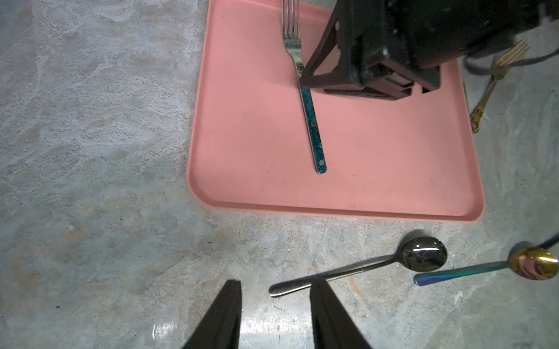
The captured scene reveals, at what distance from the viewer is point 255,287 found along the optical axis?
0.193 meters

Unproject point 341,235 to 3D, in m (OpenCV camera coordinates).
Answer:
(0.074, 0.064, 0.223)

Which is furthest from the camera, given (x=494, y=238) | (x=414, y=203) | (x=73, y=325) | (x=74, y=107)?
(x=494, y=238)

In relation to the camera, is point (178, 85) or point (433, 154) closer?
point (178, 85)

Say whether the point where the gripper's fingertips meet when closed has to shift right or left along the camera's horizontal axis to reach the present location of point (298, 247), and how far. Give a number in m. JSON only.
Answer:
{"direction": "right", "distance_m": 0.023}

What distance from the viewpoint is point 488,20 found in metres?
0.102

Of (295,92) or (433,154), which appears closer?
(295,92)

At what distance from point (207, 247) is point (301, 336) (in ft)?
0.406

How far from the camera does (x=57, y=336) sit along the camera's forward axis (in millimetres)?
157

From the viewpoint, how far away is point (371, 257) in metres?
0.226

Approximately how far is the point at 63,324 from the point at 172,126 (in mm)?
182

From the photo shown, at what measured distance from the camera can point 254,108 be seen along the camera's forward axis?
22.9 centimetres

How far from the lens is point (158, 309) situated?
174 mm

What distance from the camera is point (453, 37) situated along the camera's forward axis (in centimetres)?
11.5

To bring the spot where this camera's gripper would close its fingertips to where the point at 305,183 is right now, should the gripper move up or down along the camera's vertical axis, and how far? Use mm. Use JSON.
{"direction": "up", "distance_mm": 42}

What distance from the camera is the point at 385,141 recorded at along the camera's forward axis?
25.8cm

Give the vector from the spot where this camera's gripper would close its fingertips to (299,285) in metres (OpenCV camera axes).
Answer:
(0.023, 0.055, 0.106)

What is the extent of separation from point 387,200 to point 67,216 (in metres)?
0.331

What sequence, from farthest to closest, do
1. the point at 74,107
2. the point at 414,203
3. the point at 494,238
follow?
the point at 494,238 → the point at 414,203 → the point at 74,107

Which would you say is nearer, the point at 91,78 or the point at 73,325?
the point at 73,325

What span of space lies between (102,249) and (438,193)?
384mm

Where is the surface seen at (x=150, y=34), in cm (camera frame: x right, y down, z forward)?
(-14.6, -15.2, 22.4)

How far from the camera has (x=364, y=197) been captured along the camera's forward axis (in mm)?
236

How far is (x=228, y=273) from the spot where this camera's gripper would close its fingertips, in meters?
0.114

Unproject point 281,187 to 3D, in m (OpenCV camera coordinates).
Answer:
(0.005, 0.012, 0.217)

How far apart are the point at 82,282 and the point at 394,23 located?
0.306 meters

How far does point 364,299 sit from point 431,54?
21.9 cm
